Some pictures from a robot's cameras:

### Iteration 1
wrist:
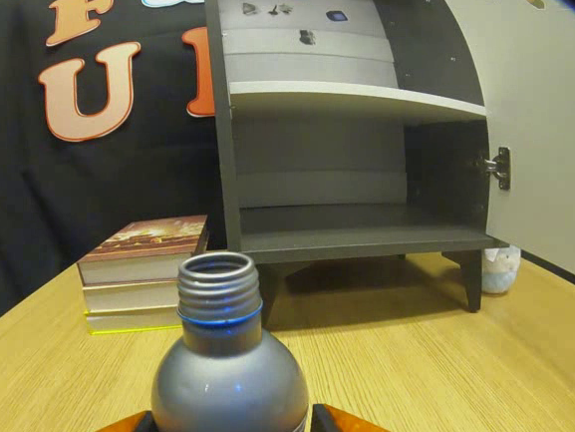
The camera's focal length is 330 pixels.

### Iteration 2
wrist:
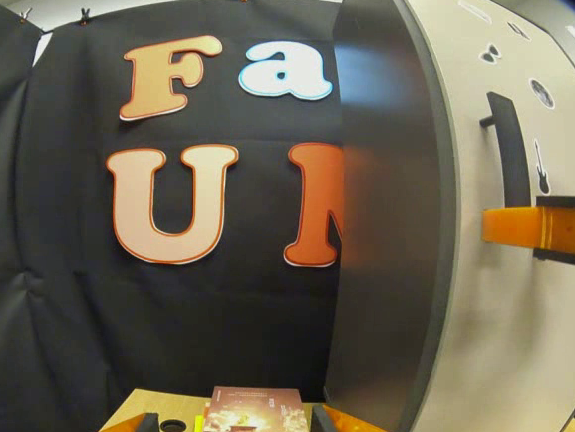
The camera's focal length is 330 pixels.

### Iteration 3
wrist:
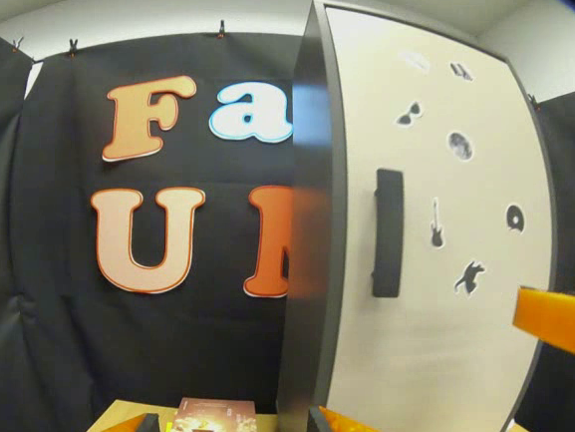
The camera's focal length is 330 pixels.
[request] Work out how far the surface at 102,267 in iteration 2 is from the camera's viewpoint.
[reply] around 73.2 centimeters
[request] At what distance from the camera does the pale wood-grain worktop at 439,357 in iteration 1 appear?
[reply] around 33.9 centimeters
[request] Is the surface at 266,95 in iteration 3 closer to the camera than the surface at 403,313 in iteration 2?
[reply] no
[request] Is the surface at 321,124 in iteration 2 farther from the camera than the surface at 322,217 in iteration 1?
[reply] yes
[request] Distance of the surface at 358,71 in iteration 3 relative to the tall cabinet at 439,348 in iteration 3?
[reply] around 42.2 centimeters
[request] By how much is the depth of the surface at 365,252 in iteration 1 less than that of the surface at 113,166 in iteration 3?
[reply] 45.2 centimeters
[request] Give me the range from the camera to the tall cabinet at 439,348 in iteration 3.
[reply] around 35.5 centimeters
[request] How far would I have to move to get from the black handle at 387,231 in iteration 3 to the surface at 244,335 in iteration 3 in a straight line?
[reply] around 62.4 centimeters
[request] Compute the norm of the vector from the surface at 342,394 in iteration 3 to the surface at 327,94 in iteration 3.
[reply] around 42.4 centimeters
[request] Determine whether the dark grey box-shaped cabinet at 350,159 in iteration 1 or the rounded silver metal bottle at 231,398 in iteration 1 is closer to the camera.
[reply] the rounded silver metal bottle
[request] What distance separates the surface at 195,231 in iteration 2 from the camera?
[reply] around 74.0 centimeters
